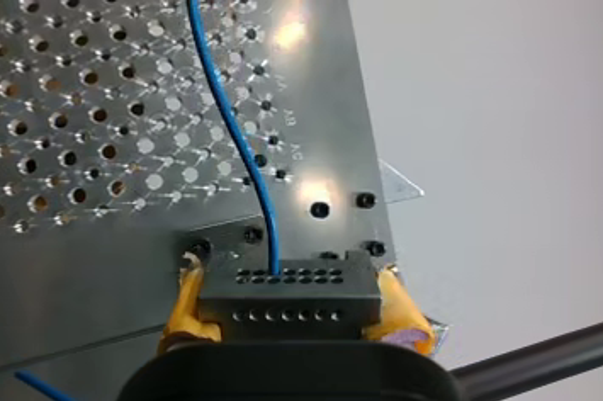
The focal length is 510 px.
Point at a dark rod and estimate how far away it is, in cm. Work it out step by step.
Position in the image: (522, 369)
Edges: (545, 342), (556, 379)
Apparent span = √((556 - 545)² + (379 - 342)²) = 39 px
Actual span ≈ 2.7 cm
Distance from the camera = focal length · actual span / apparent span = 510 · 2.7 / 39 = 35.3 cm
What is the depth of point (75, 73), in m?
0.27
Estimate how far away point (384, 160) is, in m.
0.34
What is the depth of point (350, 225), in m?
0.30
